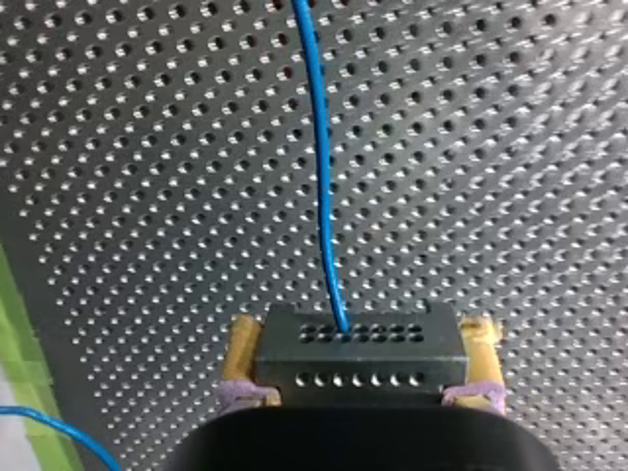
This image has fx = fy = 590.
Is pixel (18, 254) or pixel (171, 420) the nearer one?
1. pixel (18, 254)
2. pixel (171, 420)
1. pixel (18, 254)
Identify the one closer to the camera: pixel (566, 85) or pixel (285, 258).
1. pixel (285, 258)
2. pixel (566, 85)
2. pixel (566, 85)
For this image, determine the depth of pixel (173, 132).
1. 73.5 centimeters
2. 40.8 centimeters
2. 40.8 centimeters
Pixel (577, 46) and pixel (83, 171): which is further from the camera?
1. pixel (577, 46)
2. pixel (83, 171)
2. pixel (83, 171)
distance pixel (18, 254) and pixel (83, 171)
1. 5.0 centimeters
2. 9.8 centimeters
3. 19.3 centimeters
4. 2.5 centimeters
2. 9.8 centimeters
dist pixel (173, 132) to pixel (171, 420)?
1. 6.8 centimeters
2. 13.7 centimeters
3. 27.9 centimeters
4. 56.5 centimeters
3. 27.9 centimeters
How long would a straight line from pixel (566, 85) to pixel (285, 258) be?
1. 14.2 centimeters
2. 5.7 centimeters
3. 22.6 centimeters
4. 9.0 centimeters
3. 22.6 centimeters
